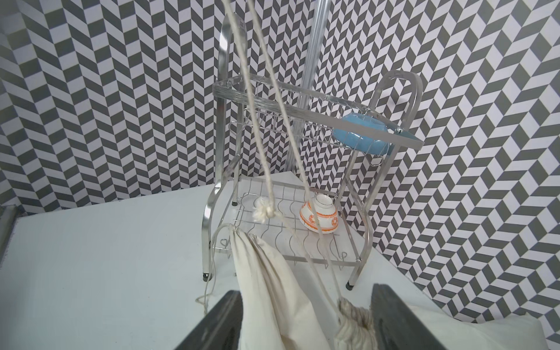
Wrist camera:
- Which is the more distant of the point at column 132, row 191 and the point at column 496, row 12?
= point at column 132, row 191
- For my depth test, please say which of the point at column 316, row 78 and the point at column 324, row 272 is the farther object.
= point at column 316, row 78
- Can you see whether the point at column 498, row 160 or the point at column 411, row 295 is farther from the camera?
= point at column 411, row 295
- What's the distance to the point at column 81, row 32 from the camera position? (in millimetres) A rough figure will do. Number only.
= 387
